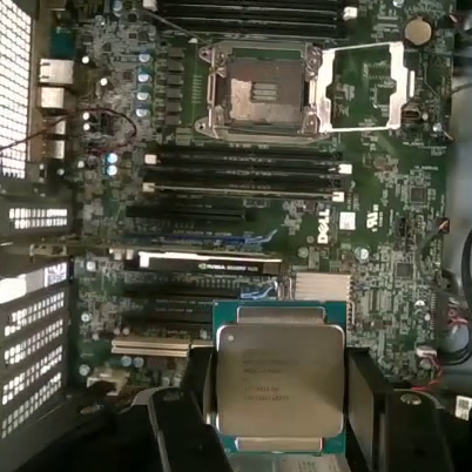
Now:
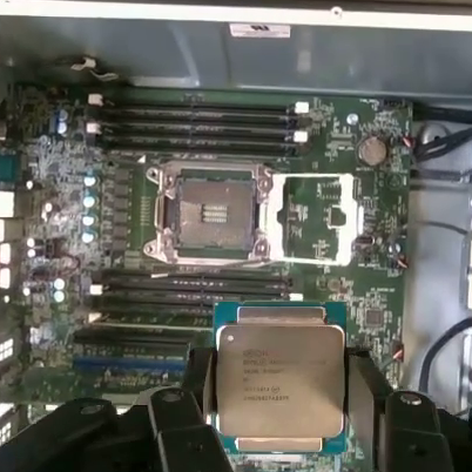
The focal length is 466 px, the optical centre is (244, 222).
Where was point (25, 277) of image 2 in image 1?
[78, 153]
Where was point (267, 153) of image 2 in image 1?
[315, 33]
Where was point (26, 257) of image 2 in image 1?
[79, 133]
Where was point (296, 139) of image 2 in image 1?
[346, 15]
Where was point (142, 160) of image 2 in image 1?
[194, 40]
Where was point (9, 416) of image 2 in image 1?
[60, 285]
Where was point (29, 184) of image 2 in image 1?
[85, 60]
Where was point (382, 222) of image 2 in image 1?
[426, 102]
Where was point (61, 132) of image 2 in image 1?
[116, 11]
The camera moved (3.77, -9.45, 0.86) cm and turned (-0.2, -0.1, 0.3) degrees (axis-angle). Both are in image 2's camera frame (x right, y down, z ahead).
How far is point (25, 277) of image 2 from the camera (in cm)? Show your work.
Same point in image 1: (78, 153)
Lens distortion: small
Without the rotation = (78, 153) rotated by (0.2, 0.1, -0.3) degrees = (78, 152)
Parallax in y = 152 − 277 = -125 px
Pixels from centre = 152 − 222 = -70 px
Depth = (focal length × move down − pixels from centre × move ahead) ÷ parallax = (466 × (-9.45) − (-70) × 0.86) ÷ (-125) = (-4403.7 − (-60.2)) ÷ (-125) = -4343.5 ÷ (-125) = 34.7 cm
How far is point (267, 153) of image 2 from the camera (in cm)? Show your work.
Same point in image 1: (315, 33)
Lens distortion: small
Without the rotation = (315, 33) rotated by (0.2, 0.1, -0.3) degrees = (315, 31)
Parallax in y = 31 − 153 = -122 px
Pixels from centre = 31 − 222 = -191 px
Depth = (focal length × move down − pixels from centre × move ahead) ÷ parallax = (466 × (-9.45) − (-191) × 0.86) ÷ (-122) = (-4403.7 − (-164.26)) ÷ (-122) = -4239.44 ÷ (-122) = 34.7 cm
